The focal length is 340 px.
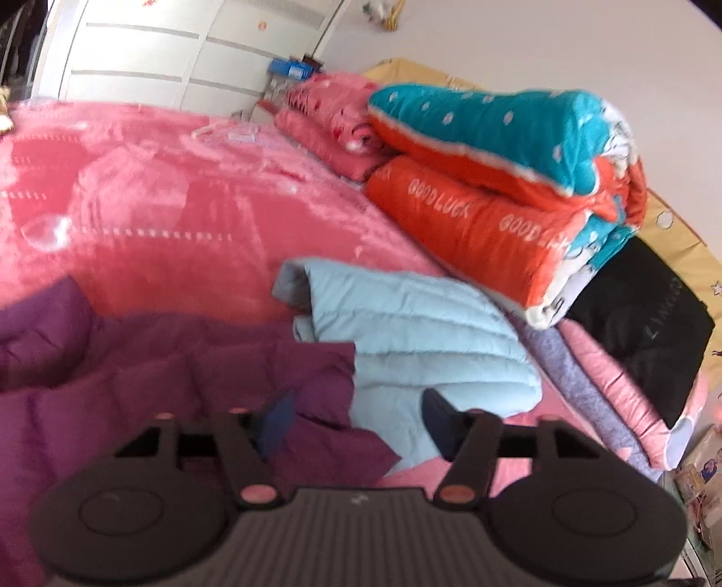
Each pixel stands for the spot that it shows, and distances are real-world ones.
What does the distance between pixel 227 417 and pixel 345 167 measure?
908 millimetres

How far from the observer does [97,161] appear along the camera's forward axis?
42.2cm

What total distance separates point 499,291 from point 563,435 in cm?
51.3

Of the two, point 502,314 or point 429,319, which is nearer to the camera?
point 429,319

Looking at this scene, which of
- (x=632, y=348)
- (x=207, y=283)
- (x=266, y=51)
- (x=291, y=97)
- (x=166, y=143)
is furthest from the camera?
(x=266, y=51)

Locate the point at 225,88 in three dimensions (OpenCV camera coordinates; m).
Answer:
(-0.818, -1.428, 1.607)

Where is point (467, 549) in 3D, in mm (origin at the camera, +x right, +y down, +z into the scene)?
(18, 38, 45)

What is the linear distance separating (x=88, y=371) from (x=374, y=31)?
1997 mm

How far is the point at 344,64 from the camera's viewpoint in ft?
4.969

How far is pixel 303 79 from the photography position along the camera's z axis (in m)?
1.497

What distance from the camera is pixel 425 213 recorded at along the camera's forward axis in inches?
26.39

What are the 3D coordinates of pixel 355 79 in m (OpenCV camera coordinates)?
(-0.011, -0.805, 0.923)

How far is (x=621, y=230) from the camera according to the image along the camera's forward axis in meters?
0.598

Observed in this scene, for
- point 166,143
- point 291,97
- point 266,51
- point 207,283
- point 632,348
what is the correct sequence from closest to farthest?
point 207,283
point 632,348
point 166,143
point 291,97
point 266,51

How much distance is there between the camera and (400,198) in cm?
72.8

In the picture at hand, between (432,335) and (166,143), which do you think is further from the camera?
(166,143)

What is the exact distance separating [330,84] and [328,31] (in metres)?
1.197

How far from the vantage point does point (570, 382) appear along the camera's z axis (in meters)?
0.583

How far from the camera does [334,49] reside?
155.3cm

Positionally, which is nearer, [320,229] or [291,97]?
[320,229]

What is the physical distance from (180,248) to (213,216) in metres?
0.109

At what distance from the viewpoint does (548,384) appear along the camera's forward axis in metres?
0.601

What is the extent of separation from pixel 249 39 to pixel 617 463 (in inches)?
90.73
